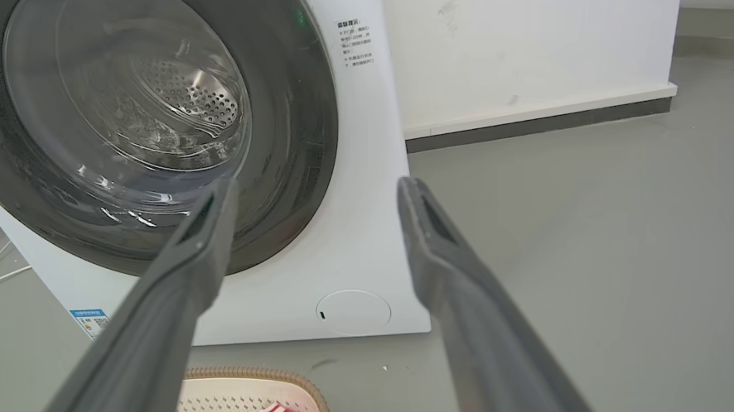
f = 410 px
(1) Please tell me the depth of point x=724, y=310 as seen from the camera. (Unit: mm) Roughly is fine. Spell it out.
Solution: Six hundred seventy-two millimetres.
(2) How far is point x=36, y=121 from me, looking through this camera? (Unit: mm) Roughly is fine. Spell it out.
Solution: Four hundred sixty-two millimetres.
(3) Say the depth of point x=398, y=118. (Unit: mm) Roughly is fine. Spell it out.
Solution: Four hundred forty-six millimetres.
